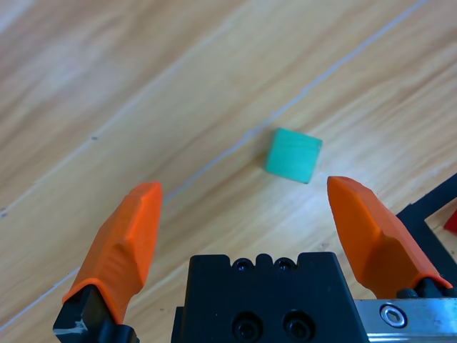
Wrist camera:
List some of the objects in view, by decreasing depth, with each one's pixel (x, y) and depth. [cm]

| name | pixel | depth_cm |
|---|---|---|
| black square frame | [413, 216] | 28.0 |
| red block | [450, 225] | 27.6 |
| green cube | [292, 156] | 24.3 |

